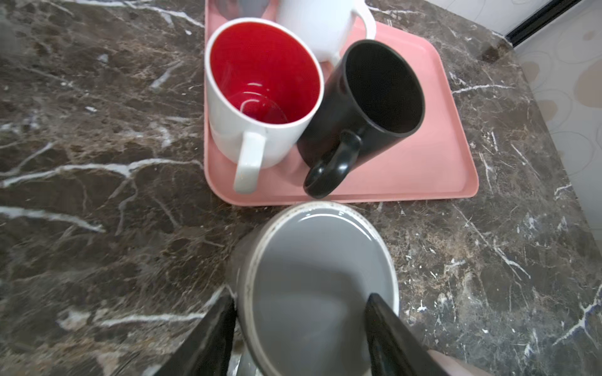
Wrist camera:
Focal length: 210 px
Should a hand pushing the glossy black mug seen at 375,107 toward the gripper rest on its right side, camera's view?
Yes
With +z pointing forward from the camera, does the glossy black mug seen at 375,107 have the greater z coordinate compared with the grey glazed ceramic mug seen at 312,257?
Yes
